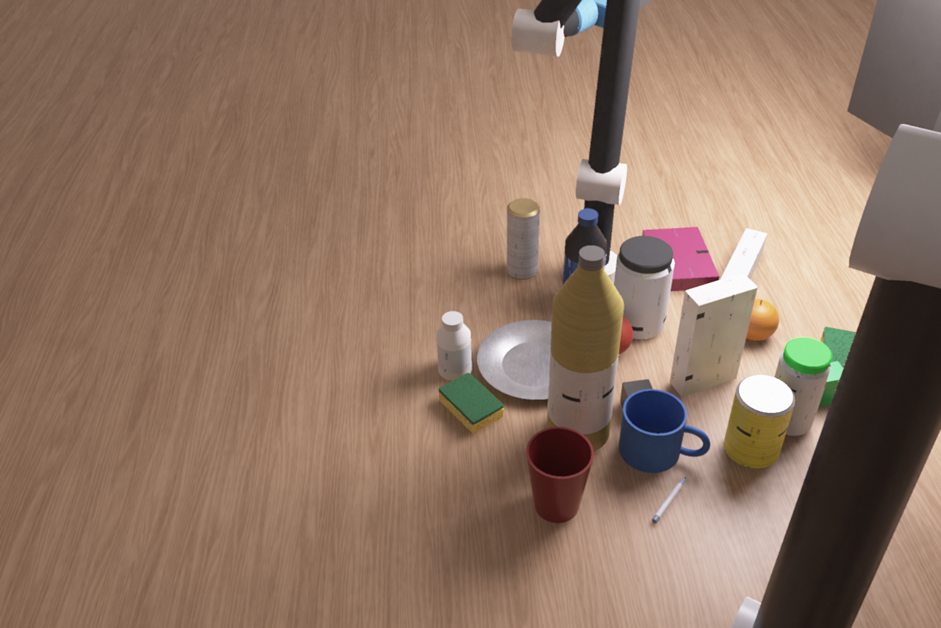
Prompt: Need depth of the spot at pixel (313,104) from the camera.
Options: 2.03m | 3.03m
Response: 2.03m

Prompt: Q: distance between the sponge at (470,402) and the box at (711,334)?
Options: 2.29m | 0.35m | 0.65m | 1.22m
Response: 0.35m

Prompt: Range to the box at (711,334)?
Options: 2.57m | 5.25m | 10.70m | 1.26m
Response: 1.26m

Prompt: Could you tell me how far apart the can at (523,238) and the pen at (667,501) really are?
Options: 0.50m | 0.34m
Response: 0.50m

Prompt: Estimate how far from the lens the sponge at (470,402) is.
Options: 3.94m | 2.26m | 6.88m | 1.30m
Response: 1.30m

